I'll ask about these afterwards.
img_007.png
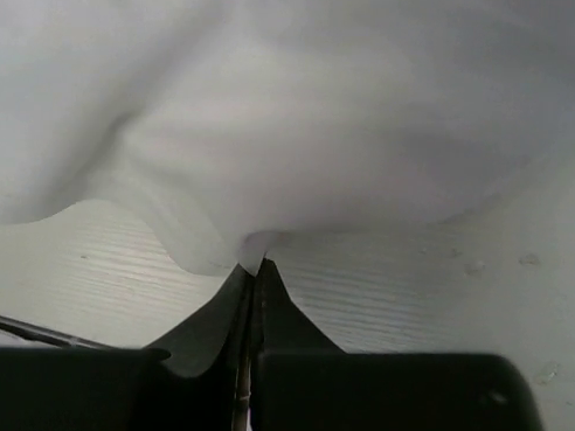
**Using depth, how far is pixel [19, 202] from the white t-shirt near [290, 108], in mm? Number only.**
122

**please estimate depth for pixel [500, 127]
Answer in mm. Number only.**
108

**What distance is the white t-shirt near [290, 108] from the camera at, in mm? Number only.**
123

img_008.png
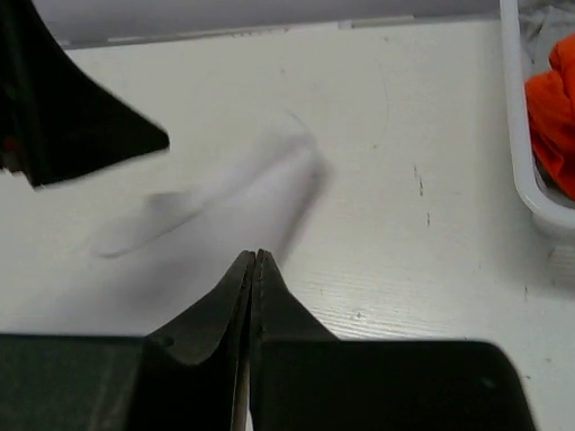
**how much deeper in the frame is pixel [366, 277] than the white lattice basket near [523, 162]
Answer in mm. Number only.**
93

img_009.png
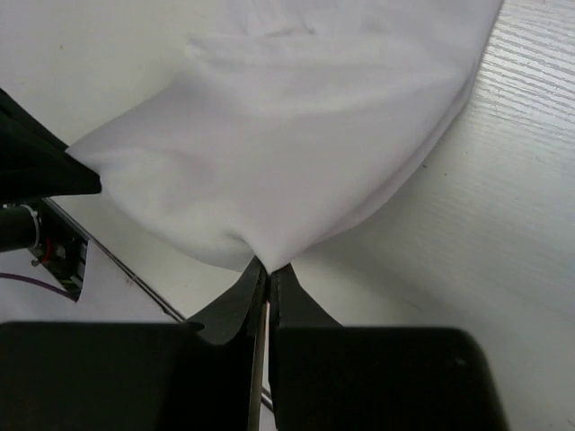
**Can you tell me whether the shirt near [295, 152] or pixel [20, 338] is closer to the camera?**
pixel [20, 338]

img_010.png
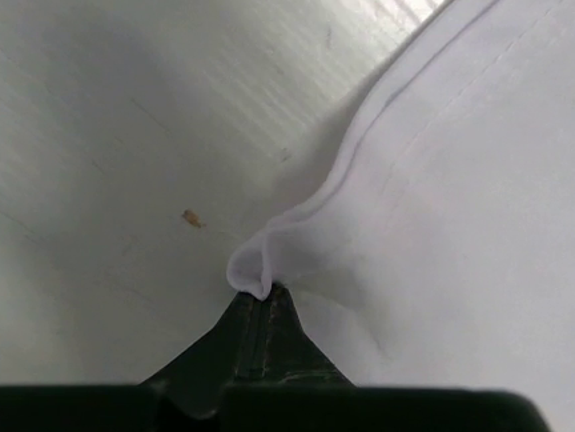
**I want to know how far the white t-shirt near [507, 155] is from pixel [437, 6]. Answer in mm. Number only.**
43

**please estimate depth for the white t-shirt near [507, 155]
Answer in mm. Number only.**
136

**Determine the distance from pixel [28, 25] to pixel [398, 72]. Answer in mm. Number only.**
83

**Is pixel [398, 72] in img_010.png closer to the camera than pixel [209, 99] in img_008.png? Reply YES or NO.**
YES

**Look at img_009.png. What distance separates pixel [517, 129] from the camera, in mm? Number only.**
197

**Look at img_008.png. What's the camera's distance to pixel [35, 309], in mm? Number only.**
478

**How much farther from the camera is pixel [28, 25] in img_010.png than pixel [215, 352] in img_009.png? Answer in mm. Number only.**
71

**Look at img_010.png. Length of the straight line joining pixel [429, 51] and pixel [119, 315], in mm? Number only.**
109

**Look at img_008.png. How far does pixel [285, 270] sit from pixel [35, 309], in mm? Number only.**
285

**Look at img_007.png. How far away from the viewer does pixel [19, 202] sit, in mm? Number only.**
178

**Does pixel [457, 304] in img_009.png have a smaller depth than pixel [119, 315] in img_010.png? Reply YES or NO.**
NO

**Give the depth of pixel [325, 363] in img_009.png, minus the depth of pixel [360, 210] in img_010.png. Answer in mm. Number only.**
-108

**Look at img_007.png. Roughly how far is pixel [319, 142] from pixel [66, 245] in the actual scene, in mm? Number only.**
125

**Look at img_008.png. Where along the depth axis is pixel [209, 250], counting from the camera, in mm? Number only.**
462

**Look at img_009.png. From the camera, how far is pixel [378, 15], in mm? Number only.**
221

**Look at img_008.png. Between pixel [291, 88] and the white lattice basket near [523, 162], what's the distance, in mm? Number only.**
295

